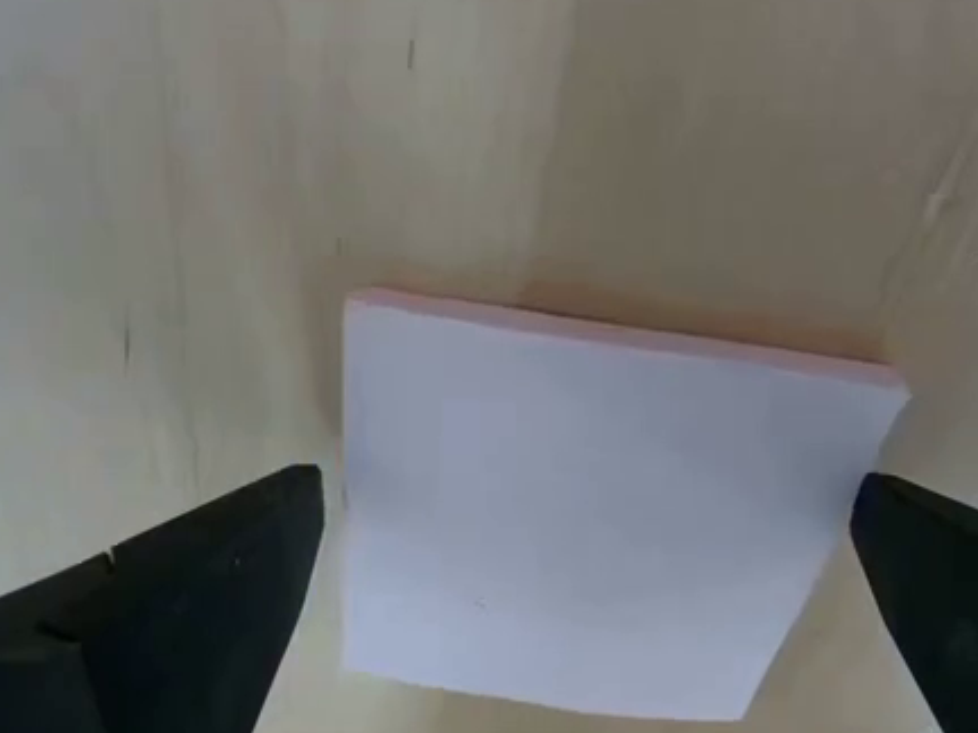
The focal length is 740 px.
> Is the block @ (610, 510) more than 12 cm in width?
No
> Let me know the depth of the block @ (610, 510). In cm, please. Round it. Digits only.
12
